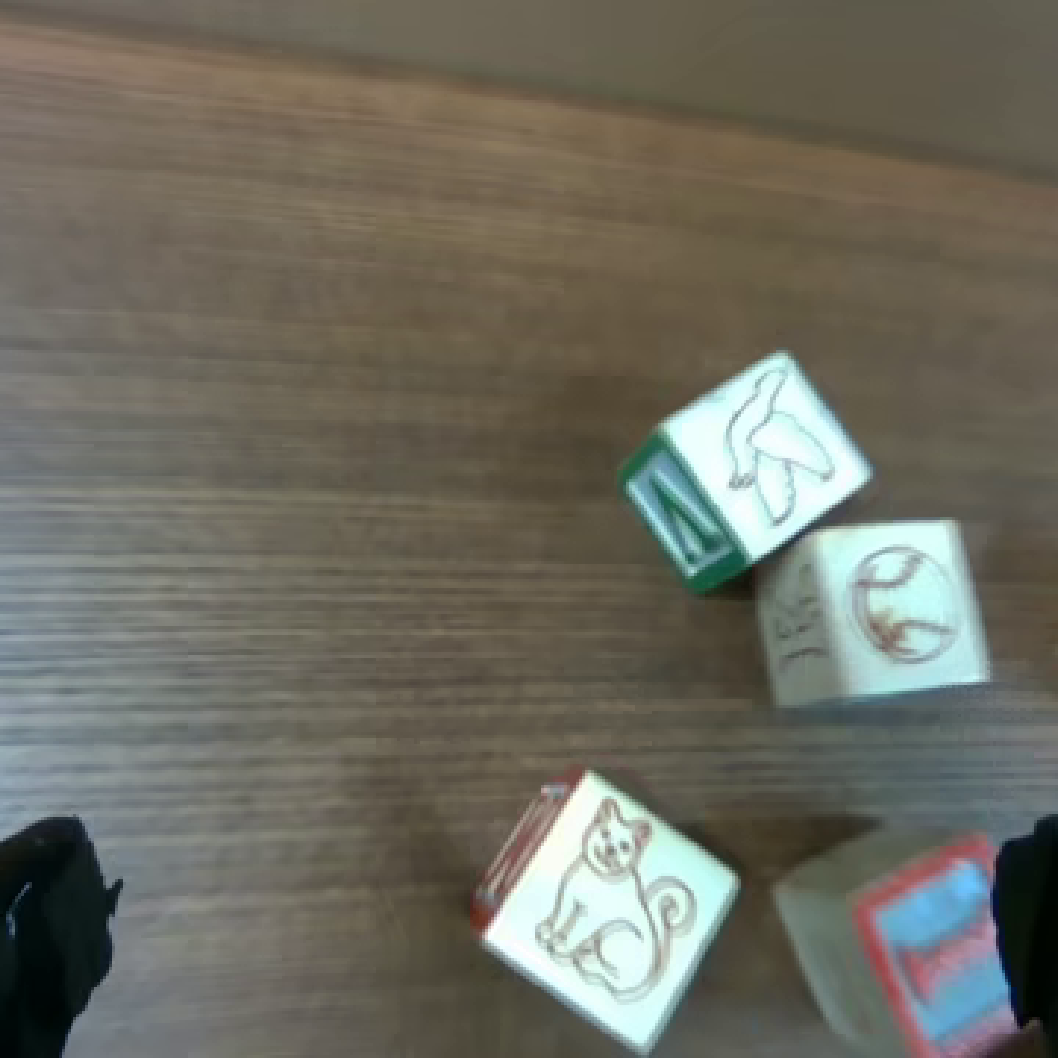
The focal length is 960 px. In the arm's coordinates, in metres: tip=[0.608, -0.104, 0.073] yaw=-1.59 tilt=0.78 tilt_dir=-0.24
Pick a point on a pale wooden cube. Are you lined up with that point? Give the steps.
Pale wooden cube: pixel (606, 894)
Spot straight below the gripper: (467, 847)
Offset right in the picture ≈ 0.019 m
Offset up in the picture ≈ -0.007 m
Picture right, in the arm's axes = (cos(yaw), sin(yaw)) = (cos(-1.59), sin(-1.59)) = (-0.019, -1.000)
Picture up, in the arm's axes = (-sin(yaw), cos(yaw)) = (1.000, -0.019)
Move = offset right · picture right + offset up · picture up = 0.019 · (-0.019, -1.000) + (-0.007) · (1.000, -0.019) = (-0.007, -0.019) m
Target = tip + move = (0.608, -0.104) + (-0.007, -0.019) = (0.601, -0.123) m
Distance to move = √((-0.007)² + (-0.019)²) = 0.02025 m
Lined up (within 0.02 m)? 0.02025 ≥ 0.02, so no
